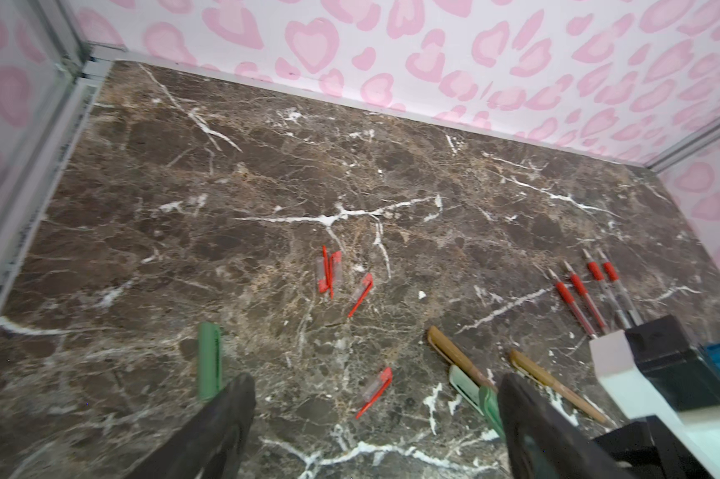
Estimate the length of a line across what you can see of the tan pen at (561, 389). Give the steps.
Actual size ≈ 14.4 cm
Opposite edges: (510, 354), (607, 420)
Size in pixels = √((607 − 510)² + (420 − 354)²) = 117 px
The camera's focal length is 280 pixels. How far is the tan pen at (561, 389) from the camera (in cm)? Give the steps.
Distance = focal length × actual size ÷ size in pixels = 280 × 14.4 ÷ 117 = 34.5 cm
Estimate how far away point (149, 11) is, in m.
0.346
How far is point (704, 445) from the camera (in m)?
0.135
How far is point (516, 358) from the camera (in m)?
0.332
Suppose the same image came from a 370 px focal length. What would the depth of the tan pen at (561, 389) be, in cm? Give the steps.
Distance = focal length × actual size ÷ size in pixels = 370 × 14.4 ÷ 117 = 45.5 cm
